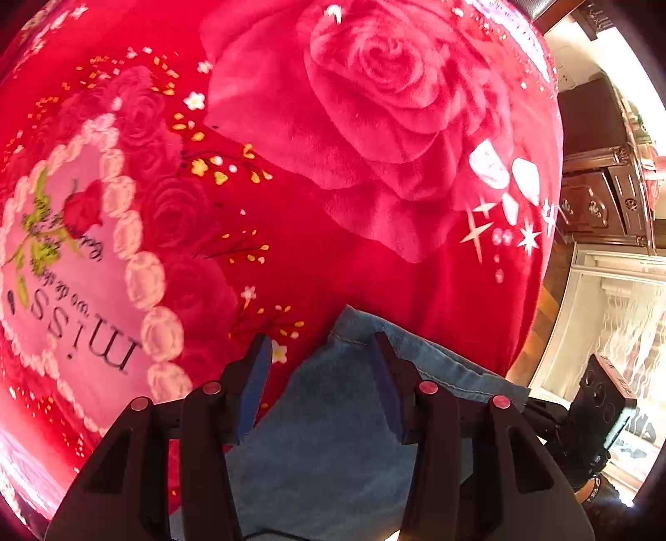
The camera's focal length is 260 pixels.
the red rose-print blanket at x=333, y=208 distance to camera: 127 mm
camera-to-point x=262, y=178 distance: 120 mm
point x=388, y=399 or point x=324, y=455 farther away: point x=324, y=455
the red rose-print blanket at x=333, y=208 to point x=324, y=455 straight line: 141 mm
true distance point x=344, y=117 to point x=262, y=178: 58 mm
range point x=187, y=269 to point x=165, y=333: 38 mm
